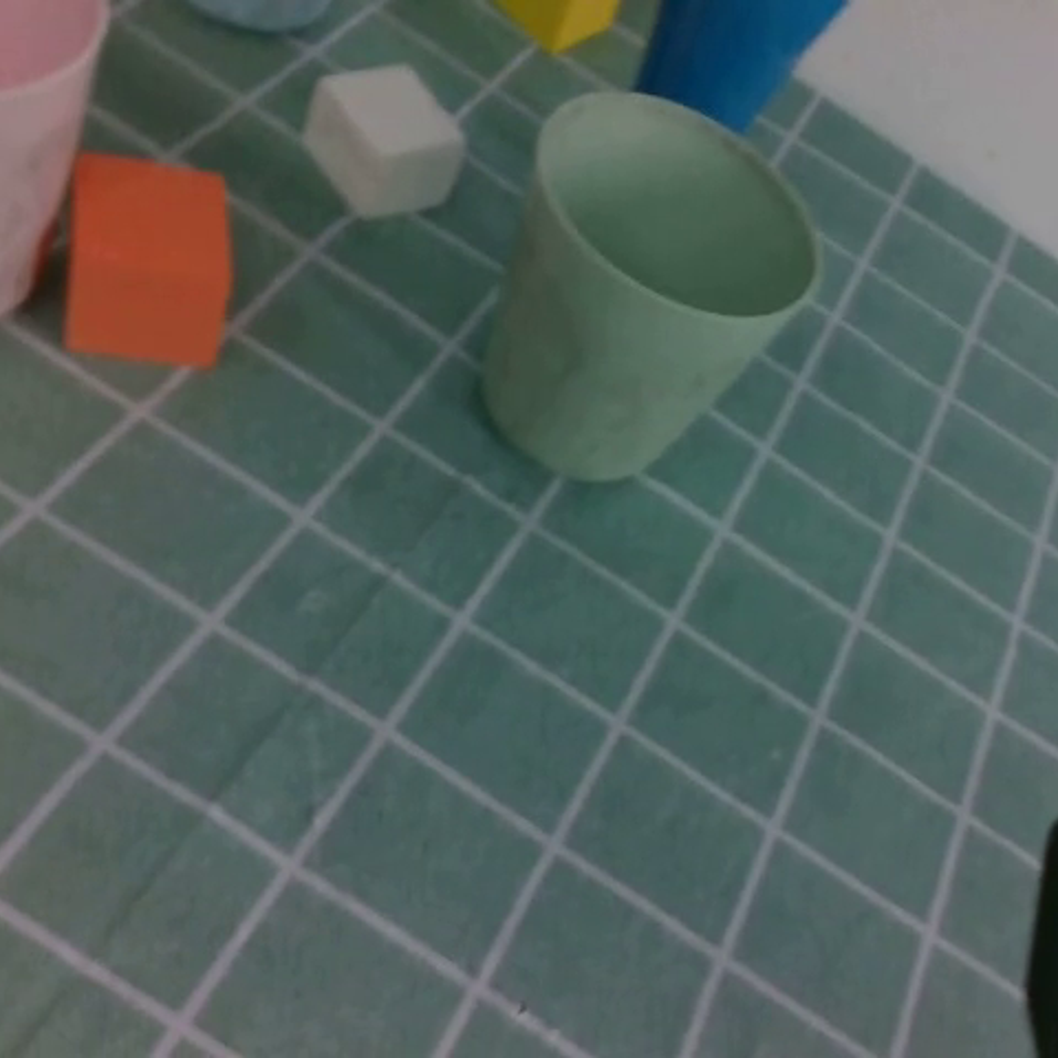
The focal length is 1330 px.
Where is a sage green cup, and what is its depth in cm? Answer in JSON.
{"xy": [646, 298], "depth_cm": 31.9}
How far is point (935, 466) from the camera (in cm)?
46.9
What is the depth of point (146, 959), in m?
0.277
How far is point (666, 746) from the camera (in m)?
0.358
